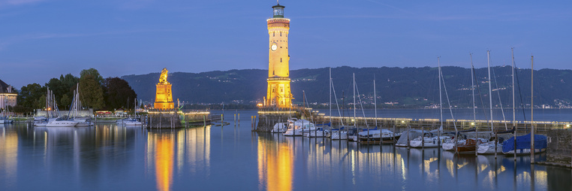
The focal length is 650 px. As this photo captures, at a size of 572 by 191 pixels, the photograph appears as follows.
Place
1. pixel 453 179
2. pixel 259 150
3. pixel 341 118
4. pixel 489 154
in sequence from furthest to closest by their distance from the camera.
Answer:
pixel 341 118 > pixel 259 150 > pixel 489 154 > pixel 453 179

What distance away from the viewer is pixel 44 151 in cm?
5000

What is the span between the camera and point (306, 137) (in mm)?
63123

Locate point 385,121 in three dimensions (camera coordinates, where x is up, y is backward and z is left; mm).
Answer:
(-2469, -61681, -9490)

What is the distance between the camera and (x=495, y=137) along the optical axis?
131 feet

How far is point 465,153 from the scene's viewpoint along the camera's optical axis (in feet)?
134

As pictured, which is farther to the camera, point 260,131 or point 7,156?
point 260,131

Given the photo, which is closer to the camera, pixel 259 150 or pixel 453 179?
pixel 453 179

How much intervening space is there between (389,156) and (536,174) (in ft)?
42.7

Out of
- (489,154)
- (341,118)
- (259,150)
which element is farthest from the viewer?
(341,118)

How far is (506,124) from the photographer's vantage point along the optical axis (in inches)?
1804

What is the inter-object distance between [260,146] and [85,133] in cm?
2817

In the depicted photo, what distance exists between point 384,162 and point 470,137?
6880 mm

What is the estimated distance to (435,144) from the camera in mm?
45657

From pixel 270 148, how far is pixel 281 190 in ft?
78.8

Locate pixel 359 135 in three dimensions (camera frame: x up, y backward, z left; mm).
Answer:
(-3280, -52852, -5987)

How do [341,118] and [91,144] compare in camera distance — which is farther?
[341,118]

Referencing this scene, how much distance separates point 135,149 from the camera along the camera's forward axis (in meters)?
52.2

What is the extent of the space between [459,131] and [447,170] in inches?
518

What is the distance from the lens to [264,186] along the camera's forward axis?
30702mm

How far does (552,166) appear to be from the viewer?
31946mm

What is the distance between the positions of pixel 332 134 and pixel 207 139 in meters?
14.0

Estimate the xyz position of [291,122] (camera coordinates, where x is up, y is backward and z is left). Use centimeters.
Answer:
(-289, -6821, -61)
